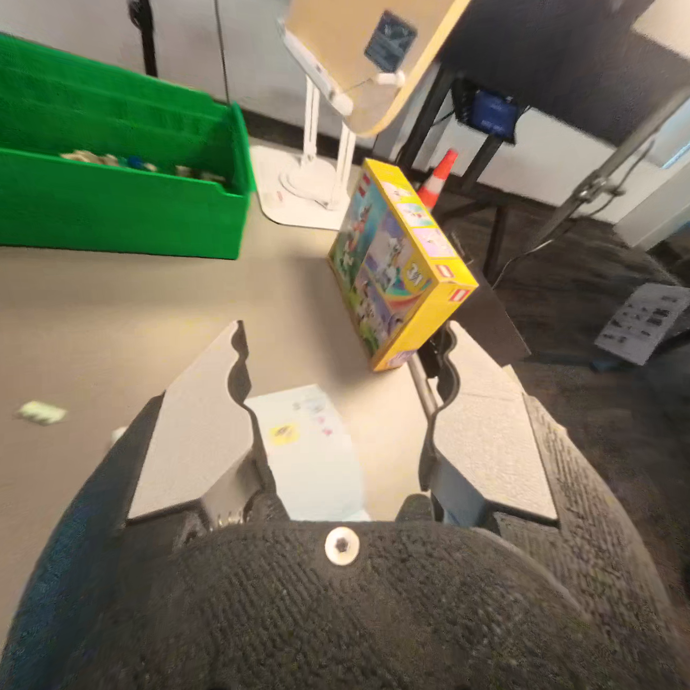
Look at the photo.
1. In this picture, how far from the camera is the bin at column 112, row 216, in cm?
It's 28.0 centimeters away.
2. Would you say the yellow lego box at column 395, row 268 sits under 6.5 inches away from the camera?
no
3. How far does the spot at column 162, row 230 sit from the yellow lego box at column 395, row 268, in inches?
Close to 9.8 inches.
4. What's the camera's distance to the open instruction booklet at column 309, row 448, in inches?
Its depth is about 9.6 inches.
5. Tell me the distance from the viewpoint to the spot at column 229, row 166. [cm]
It's roughly 44.2 centimeters from the lens.
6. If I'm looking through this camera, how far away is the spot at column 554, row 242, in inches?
Approximately 119.7 inches.
